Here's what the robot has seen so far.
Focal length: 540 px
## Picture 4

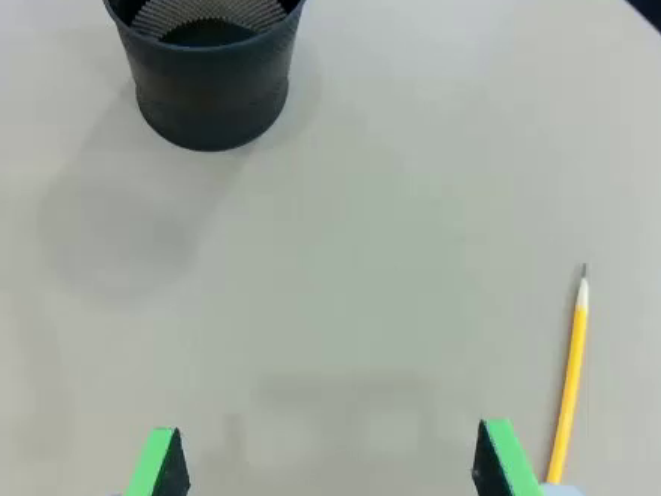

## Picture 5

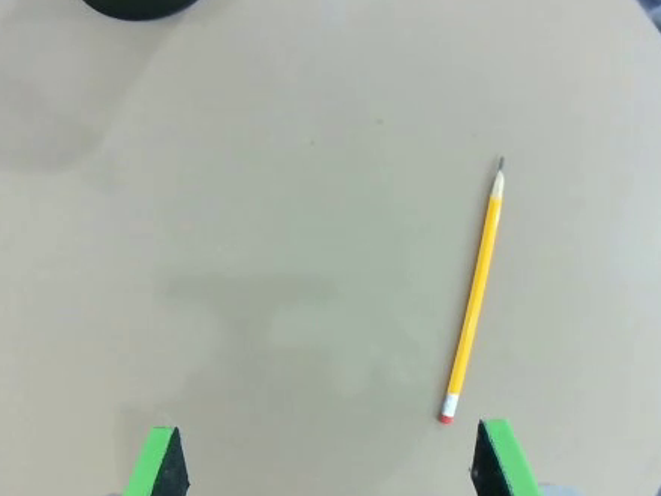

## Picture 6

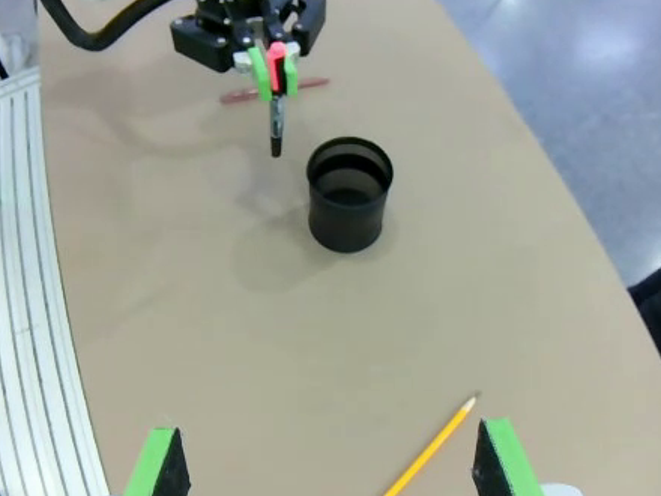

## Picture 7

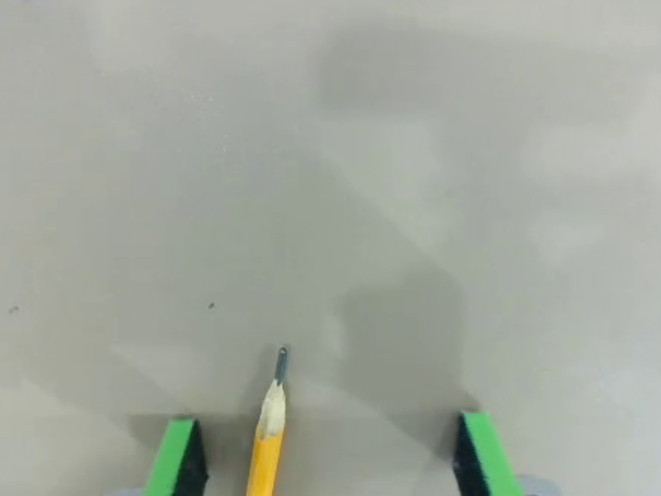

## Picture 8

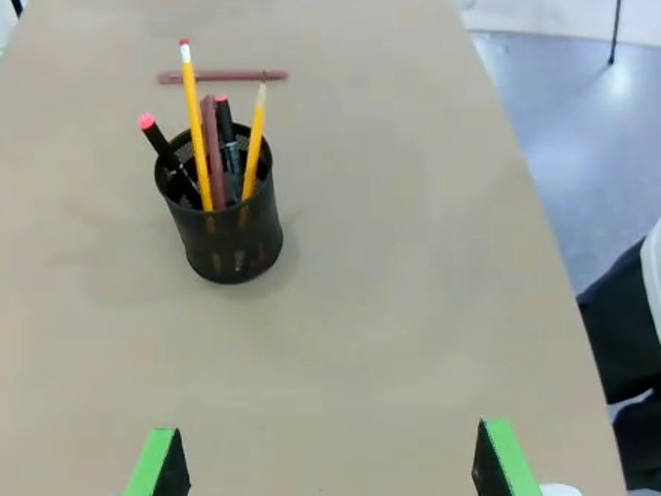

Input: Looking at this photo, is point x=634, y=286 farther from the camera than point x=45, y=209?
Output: Yes
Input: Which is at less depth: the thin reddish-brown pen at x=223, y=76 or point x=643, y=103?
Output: thin reddish-brown pen at x=223, y=76
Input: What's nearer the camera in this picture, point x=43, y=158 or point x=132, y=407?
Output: point x=132, y=407
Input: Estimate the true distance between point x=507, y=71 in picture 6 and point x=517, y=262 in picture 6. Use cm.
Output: 166.9
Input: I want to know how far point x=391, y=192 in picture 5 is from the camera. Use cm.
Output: 29.6
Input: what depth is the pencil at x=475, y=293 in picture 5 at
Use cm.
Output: 30.6
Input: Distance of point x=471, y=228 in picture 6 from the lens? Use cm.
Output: 60.7
